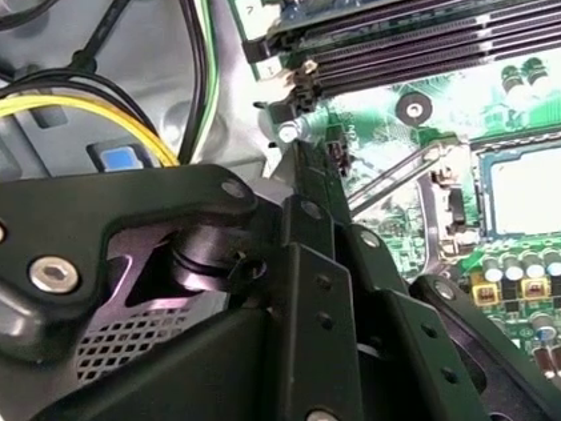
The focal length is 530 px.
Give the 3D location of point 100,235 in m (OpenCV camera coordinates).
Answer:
(-0.028, 0.004, 0.082)

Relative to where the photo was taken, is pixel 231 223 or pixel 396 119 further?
pixel 396 119

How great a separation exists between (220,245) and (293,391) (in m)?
0.048

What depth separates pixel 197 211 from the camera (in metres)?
0.102

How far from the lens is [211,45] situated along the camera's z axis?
0.167 meters

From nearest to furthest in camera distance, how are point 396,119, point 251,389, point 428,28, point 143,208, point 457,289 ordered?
point 251,389 → point 143,208 → point 457,289 → point 428,28 → point 396,119

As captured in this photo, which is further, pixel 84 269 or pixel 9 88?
pixel 9 88

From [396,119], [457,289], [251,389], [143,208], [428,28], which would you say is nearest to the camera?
[251,389]

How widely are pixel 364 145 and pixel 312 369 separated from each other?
12.5 centimetres

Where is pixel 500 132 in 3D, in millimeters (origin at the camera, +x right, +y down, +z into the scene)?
(72, -26, 175)

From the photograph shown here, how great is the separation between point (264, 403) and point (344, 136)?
0.128 meters

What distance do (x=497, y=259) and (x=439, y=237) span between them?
0.025m

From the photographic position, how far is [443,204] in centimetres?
19.3

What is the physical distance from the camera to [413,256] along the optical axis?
211 mm

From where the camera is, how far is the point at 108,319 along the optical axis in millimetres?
94

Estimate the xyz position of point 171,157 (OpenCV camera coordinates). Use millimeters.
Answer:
(-35, -17, 170)

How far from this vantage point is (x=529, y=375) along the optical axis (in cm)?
10.1

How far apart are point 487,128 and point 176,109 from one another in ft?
0.364

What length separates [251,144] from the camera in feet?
0.667

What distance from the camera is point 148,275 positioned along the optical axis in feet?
0.348

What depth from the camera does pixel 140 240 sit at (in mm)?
95

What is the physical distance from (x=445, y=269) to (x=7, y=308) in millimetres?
177

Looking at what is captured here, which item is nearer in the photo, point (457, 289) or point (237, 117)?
point (457, 289)
